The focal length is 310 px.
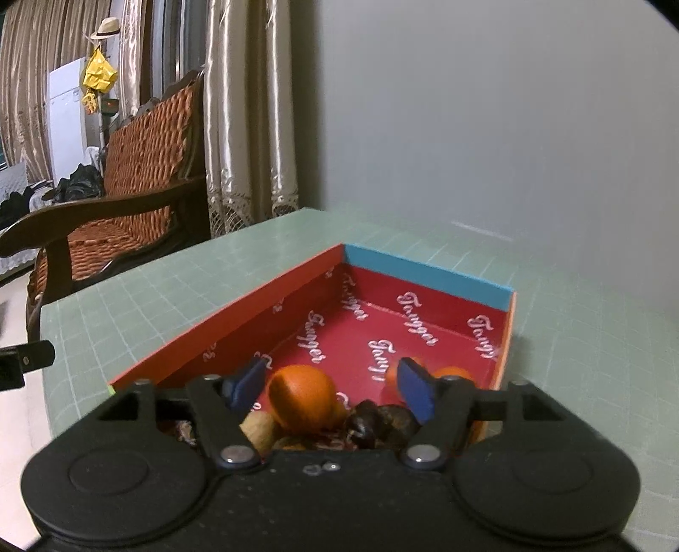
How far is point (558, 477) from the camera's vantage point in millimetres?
41

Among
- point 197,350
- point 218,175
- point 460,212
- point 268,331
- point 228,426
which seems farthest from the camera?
point 218,175

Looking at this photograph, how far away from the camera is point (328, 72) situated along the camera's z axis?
1.819 feet

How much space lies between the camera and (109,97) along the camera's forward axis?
163.1cm

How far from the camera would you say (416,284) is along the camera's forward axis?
0.913 ft

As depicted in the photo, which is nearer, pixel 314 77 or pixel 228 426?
pixel 228 426

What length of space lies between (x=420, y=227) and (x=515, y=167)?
21.0 centimetres

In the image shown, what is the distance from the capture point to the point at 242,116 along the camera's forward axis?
580 millimetres

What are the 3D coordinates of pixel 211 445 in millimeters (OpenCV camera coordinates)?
(-26, 34, 59)

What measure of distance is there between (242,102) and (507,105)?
1.667 ft

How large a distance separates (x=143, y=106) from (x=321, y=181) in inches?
46.87

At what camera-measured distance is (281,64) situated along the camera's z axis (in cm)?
53.2

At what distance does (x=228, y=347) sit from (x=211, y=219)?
0.567 m

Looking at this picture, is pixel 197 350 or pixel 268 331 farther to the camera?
pixel 268 331

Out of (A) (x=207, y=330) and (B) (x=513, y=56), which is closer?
(A) (x=207, y=330)

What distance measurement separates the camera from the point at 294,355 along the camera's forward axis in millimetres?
250

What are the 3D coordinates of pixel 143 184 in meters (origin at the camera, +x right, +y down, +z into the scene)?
(-0.672, -0.369, 0.944)

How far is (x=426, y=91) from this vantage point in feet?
1.454

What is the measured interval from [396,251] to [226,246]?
25.4 centimetres

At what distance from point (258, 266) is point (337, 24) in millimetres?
536

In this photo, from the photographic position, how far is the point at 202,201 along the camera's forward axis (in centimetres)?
75.6

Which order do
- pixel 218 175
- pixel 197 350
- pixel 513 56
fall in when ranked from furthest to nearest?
pixel 218 175 > pixel 513 56 > pixel 197 350

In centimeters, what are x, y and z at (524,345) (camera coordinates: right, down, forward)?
(18.2, 5.4, 25.5)
